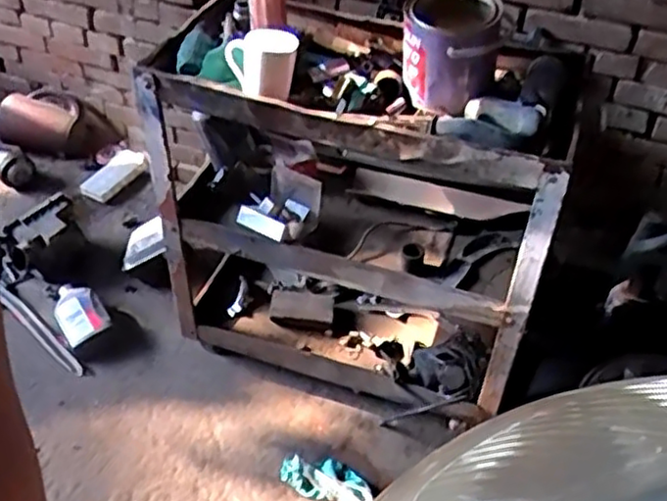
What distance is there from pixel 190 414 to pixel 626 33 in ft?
4.296

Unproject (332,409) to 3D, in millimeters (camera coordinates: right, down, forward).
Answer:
(-2, 366, 1620)

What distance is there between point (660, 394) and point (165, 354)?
1.440 meters

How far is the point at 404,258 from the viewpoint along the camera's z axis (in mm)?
1367

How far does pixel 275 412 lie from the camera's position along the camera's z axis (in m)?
1.623

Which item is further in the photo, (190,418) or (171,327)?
(171,327)

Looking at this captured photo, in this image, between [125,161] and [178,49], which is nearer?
[178,49]

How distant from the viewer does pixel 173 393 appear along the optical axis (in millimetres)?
1661

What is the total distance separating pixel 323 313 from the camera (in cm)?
174.0

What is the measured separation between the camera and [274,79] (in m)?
1.140

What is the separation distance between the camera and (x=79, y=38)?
6.782ft

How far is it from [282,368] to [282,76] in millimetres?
742

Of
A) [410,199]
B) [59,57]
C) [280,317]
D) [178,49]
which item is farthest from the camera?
[59,57]

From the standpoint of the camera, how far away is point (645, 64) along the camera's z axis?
1607 mm

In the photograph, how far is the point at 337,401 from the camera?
163.7 cm

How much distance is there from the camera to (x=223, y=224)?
1405mm

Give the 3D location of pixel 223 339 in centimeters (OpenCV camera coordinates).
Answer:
(-25.9, 21.1, 165.9)

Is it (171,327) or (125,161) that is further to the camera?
(125,161)

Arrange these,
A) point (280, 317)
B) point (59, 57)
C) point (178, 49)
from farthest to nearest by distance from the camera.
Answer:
point (59, 57) > point (280, 317) > point (178, 49)

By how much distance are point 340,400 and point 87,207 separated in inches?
38.57

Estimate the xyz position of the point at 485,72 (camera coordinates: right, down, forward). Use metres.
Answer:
(0.253, -0.297, 1.180)

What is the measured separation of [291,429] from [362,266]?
1.620 ft

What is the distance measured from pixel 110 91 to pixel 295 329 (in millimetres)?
1016
